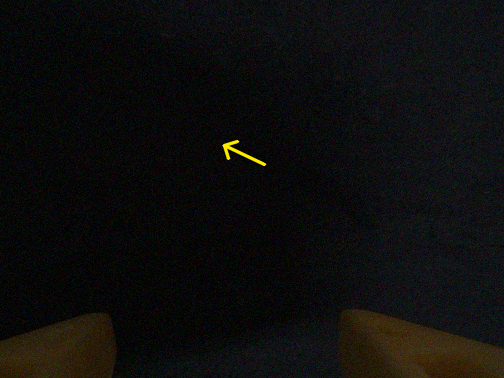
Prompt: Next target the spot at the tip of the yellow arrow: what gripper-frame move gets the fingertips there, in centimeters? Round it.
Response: 0 centimeters to the left / 4 centimeters up / 2 centimeters forward

